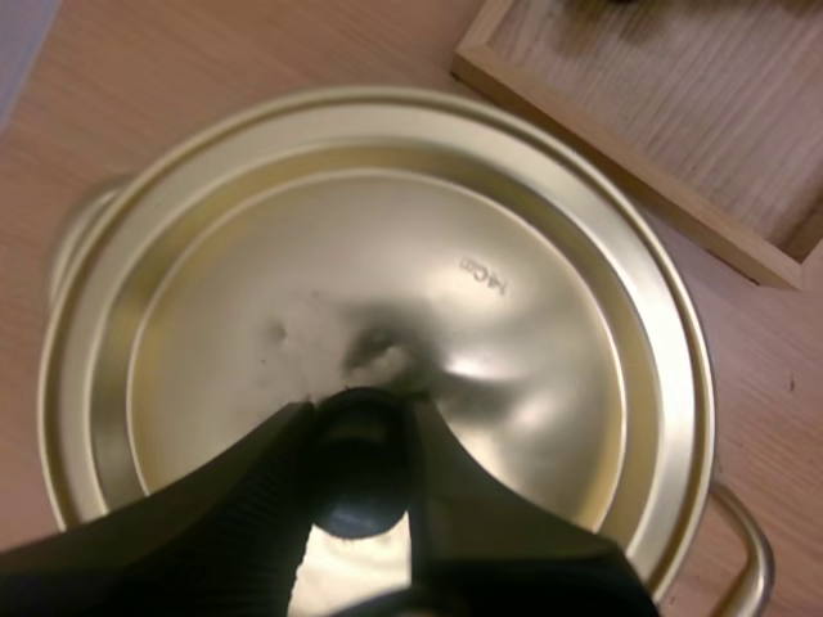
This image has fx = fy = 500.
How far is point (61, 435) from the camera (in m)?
0.137
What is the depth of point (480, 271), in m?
0.140
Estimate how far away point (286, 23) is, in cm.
19.7
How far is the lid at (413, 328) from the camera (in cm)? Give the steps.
Actual size ~ 17.9 cm
Edges: (64, 286), (707, 364)
Size in pixels = sqrt((707 - 64)**2 + (364 - 286)**2) = 648 px
Depth = focal length * actual size / size in pixels = 500 * 17.9 / 648 = 13.8 cm
